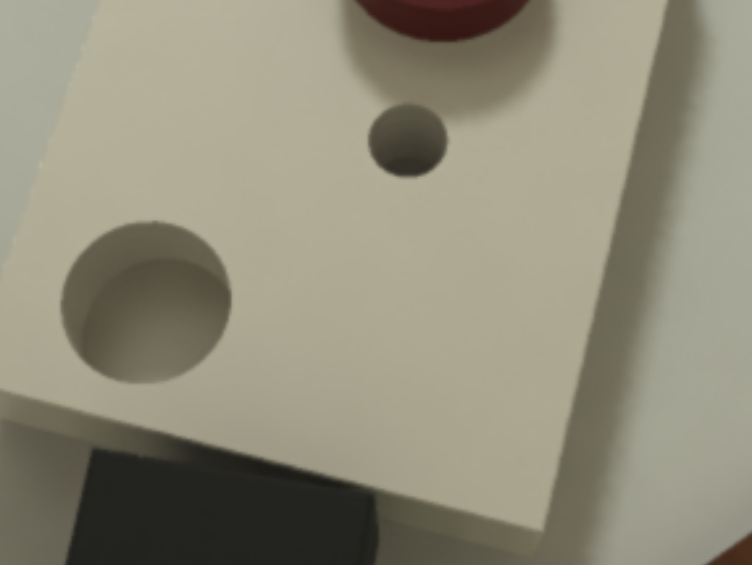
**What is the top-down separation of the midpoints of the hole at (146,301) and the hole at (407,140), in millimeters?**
Roughly 59 millimetres

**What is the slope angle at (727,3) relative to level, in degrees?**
Roughly 0°

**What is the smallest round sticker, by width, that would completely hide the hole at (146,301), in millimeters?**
Roughly 32 millimetres

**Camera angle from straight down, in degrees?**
Roughly 18°

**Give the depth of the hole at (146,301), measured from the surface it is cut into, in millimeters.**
Roughly 23 millimetres

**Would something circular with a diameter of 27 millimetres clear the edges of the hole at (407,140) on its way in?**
Nope

